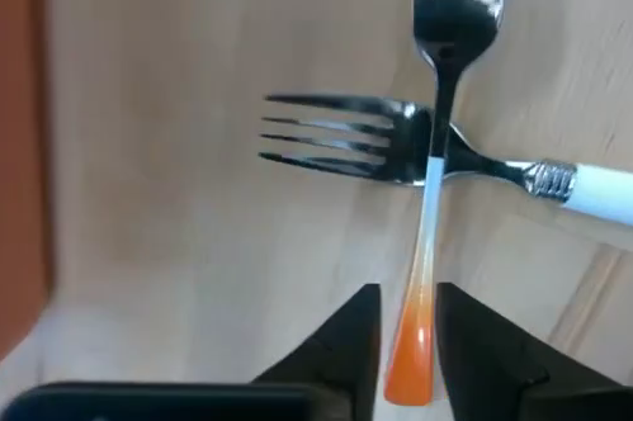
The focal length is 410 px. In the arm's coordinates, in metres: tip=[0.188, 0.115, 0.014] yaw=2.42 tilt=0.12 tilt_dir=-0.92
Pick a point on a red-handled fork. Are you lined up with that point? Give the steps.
Red-handled fork: at (423, 241)
Where the gripper would land: (413, 302)
Error right in the image ≈ 0.002 m
Error up in the image ≈ 0.015 m
Image right, in the arm's axes = (cos(yaw), sin(yaw)) = (cos(2.42), sin(2.42)) = (-0.751, 0.661)
Image up, in the arm's axes = (-sin(yaw), cos(yaw)) = (-0.661, -0.751)
Move = error right × image right + error up × image up = 0.002 × (-0.751, 0.661) + 0.015 × (-0.661, -0.751) = (-0.011, -0.010) m
New position = tip + move = (0.188, 0.115) + (-0.011, -0.010) = (0.177, 0.105) m
Length of the move = √((-0.011)² + (-0.010)²) = 0.015 m
Lined up (within 0.02 m)? 0.015 < 0.02, so yes
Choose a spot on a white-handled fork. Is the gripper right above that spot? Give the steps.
White-handled fork: at (576, 190)
Where the gripper would land: (413, 302)
Error right in the image ≈ 0.045 m
Error up in the image ≈ 0.026 m
Image right, in the arm's axes = (cos(yaw), sin(yaw)) = (cos(2.42), sin(2.42)) = (-0.751, 0.661)
Image up, in the arm's axes = (-sin(yaw), cos(yaw)) = (-0.661, -0.751)
Move = error right × image right + error up × image up = 0.045 × (-0.751, 0.661) + 0.026 × (-0.661, -0.751) = (-0.051, 0.010) m
New position = tip + move = (0.188, 0.115) + (-0.051, 0.010) = (0.137, 0.125) m
Length of the move = √((-0.051)² + 0.010²) = 0.052 m
Lined up (within 0.02 m)? 0.052 ≥ 0.02, so no
